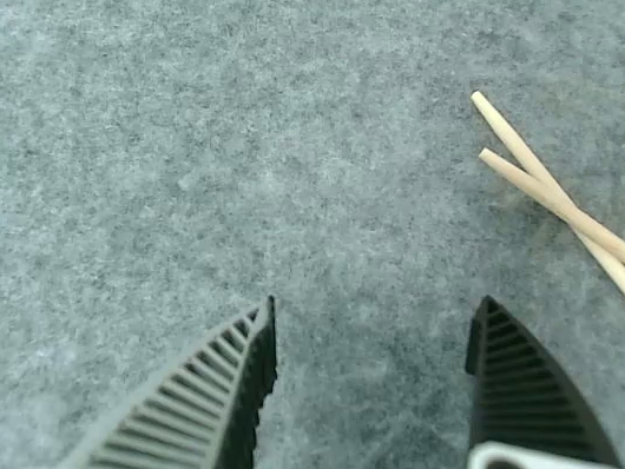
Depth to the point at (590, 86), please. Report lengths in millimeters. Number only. 164
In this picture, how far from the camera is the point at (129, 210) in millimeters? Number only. 161
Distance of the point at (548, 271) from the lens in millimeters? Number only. 153
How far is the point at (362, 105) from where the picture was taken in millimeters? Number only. 165
